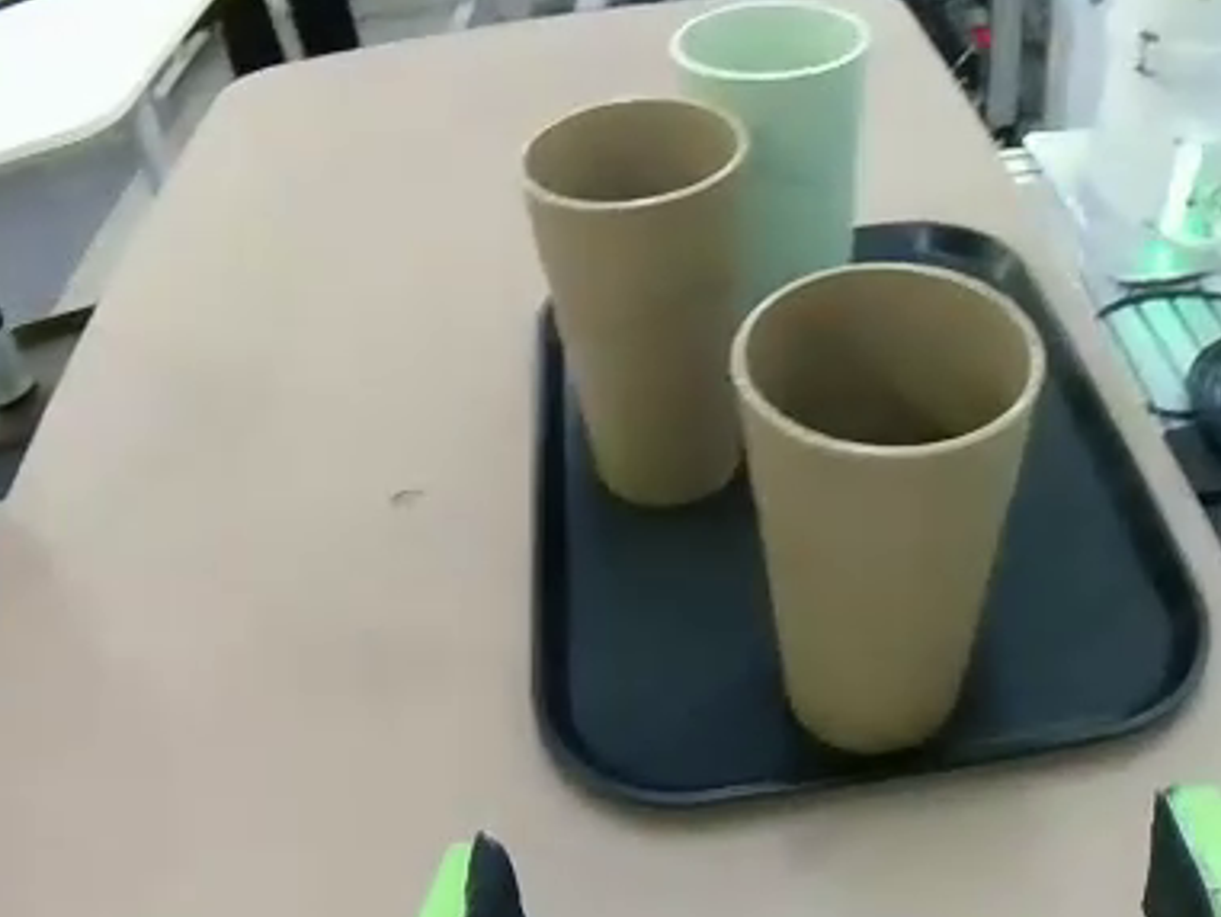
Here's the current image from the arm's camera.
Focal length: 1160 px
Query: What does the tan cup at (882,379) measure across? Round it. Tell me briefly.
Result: The breadth of the tan cup at (882,379) is about 7 cm.
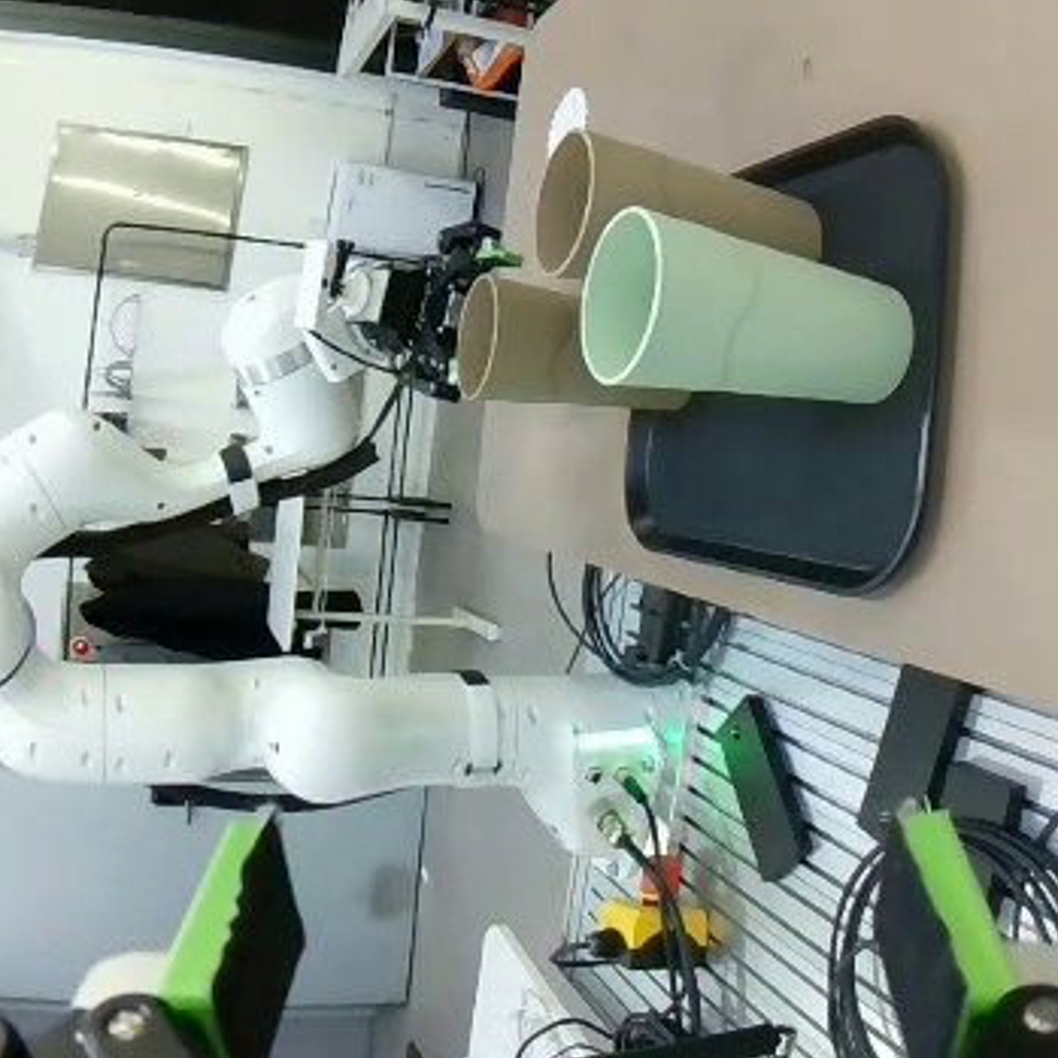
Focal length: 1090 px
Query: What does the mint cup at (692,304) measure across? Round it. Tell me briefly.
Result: The breadth of the mint cup at (692,304) is about 7 cm.
